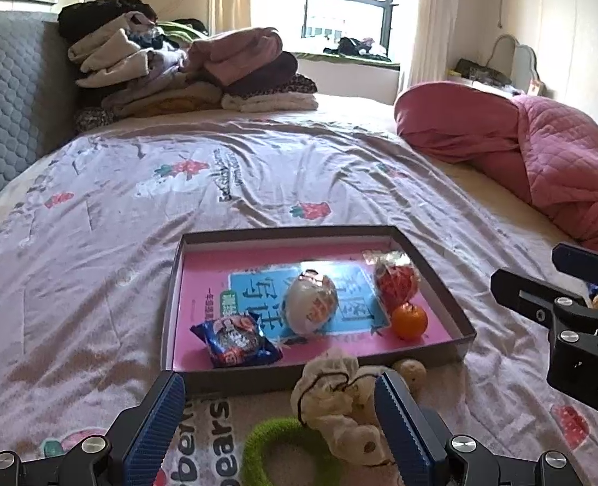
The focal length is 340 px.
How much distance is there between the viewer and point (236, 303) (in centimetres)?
36.2

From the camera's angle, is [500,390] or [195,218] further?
[195,218]

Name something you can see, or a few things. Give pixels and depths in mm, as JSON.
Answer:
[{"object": "shallow pink-lined cardboard tray", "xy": [443, 301], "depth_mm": 363}, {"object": "strawberry-print lilac bedsheet", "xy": [79, 307], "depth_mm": 322}]

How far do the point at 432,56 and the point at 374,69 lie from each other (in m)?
0.574

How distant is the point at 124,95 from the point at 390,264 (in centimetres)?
125.0

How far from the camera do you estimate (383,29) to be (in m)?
3.121

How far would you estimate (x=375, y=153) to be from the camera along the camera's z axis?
0.829m

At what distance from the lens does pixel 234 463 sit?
20.7 cm

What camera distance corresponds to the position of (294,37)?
2981mm

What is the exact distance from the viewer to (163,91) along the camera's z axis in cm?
117.3

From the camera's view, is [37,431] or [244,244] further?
[244,244]

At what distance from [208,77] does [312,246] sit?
3.495 ft

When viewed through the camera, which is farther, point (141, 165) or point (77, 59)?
point (77, 59)

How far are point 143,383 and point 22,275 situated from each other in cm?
28.0

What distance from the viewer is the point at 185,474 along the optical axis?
0.194 m

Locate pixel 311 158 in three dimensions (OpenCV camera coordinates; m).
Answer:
(0.029, -0.191, 0.748)

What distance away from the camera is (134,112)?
115.5 centimetres

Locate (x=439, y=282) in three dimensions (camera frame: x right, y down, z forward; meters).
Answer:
(0.168, 0.043, 0.374)
